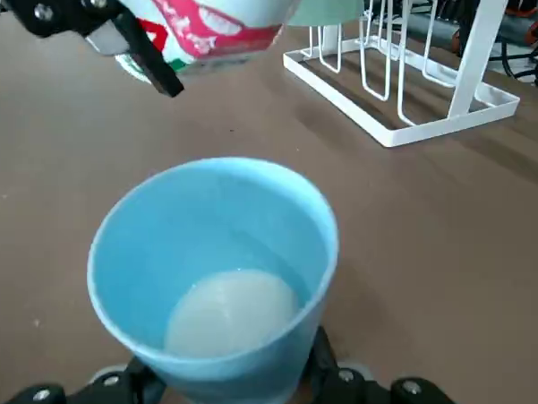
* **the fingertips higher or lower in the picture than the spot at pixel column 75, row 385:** higher
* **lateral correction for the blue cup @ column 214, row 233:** left
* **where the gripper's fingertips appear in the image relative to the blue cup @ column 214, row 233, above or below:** below
